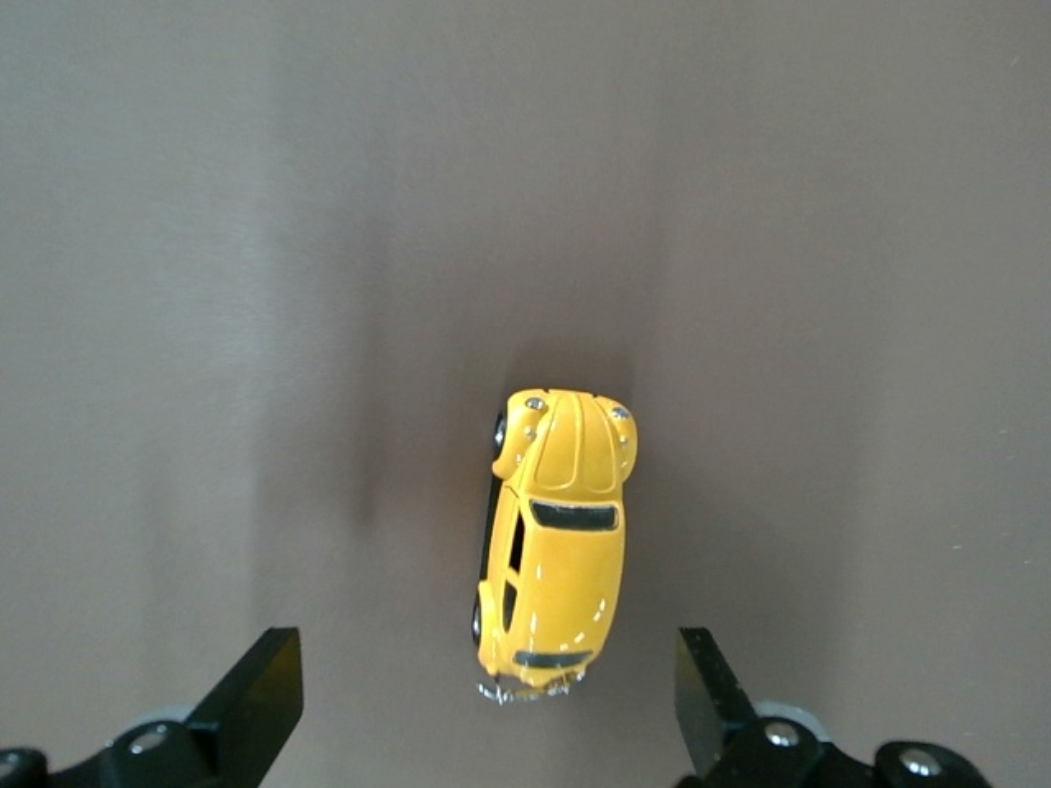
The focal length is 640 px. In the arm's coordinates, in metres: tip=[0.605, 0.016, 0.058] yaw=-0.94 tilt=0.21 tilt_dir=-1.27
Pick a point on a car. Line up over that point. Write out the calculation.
Car: pixel (552, 542)
Going straight down, the gripper lands at: (464, 546)
Gap right in the picture ≈ 0.024 m
Gap up in the picture ≈ 0.012 m
Picture right, in the arm's axes = (cos(yaw), sin(yaw)) = (cos(-0.94), sin(-0.94)) = (0.590, -0.808)
Picture up, in the arm's axes = (-sin(yaw), cos(yaw)) = (0.808, 0.590)
Move = gap right × picture right + gap up × picture up = 0.024 × (0.590, -0.808) + 0.012 × (0.808, 0.590) = (0.024, -0.012) m
New position = tip + move = (0.605, 0.016) + (0.024, -0.012) = (0.629, 0.004) m
Distance to move = √(0.024² + (-0.012)²) = 0.027 m
Already lined up (within 0.02 m)? 0.027 ≥ 0.02, so no
